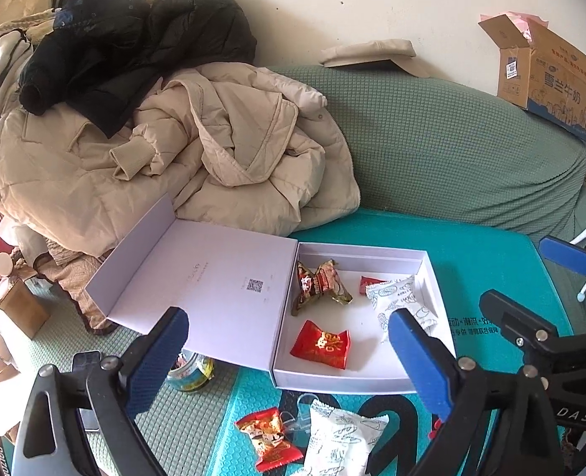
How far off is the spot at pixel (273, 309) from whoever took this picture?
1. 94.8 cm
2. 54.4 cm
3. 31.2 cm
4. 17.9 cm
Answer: 3.
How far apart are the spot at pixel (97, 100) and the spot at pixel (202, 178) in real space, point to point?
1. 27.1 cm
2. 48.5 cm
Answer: 1.
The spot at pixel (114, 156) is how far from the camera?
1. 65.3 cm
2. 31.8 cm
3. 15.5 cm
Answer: 2.
